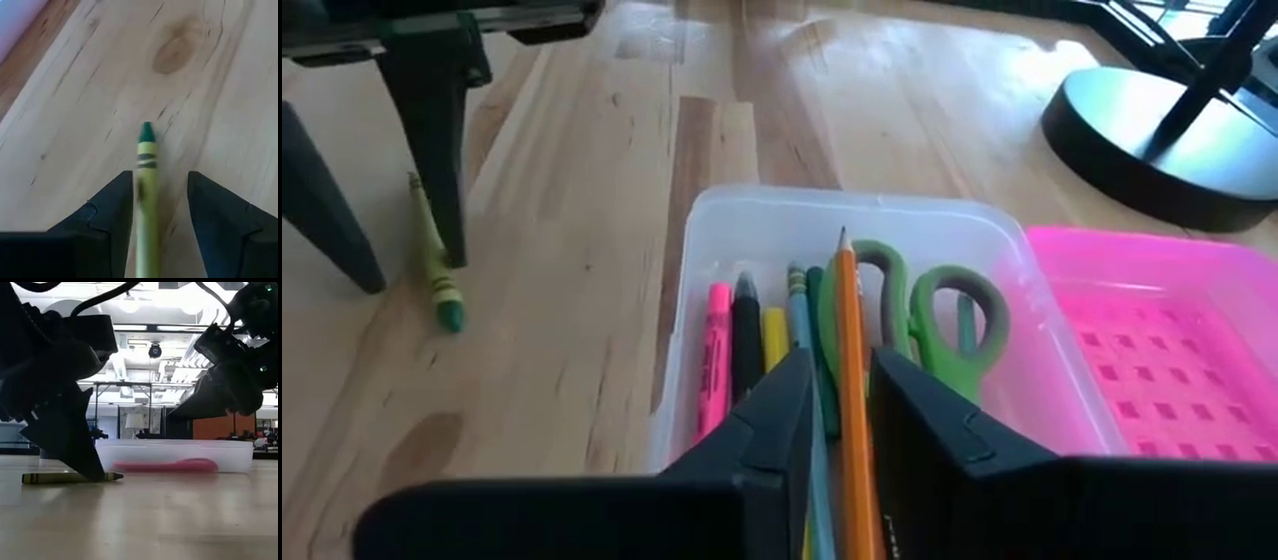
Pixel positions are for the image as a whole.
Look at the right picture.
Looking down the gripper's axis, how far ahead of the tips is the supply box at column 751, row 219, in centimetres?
about 11cm
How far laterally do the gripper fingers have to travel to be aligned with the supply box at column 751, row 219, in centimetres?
3cm to the left
